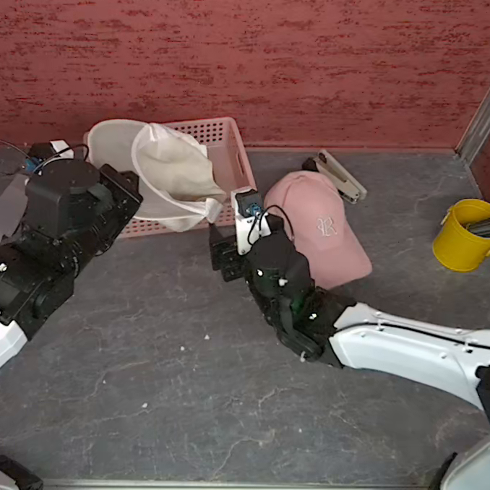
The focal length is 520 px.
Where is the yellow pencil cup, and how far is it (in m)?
(457, 248), 0.971 m
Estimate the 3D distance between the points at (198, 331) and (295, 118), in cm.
54.9
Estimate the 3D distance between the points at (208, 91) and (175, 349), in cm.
54.7
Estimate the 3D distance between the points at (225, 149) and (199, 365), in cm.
51.4
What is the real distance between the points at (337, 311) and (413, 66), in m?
0.68
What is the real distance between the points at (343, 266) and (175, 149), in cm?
42.2
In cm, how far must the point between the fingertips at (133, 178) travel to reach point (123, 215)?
10.3
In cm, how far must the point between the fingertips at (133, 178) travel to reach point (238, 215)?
15.4
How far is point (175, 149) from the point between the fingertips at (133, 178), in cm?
15.9
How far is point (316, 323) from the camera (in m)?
0.65
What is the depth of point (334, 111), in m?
1.19
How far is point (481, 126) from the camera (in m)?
1.19
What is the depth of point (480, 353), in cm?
49.2
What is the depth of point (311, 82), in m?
1.12
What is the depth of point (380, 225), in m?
1.11
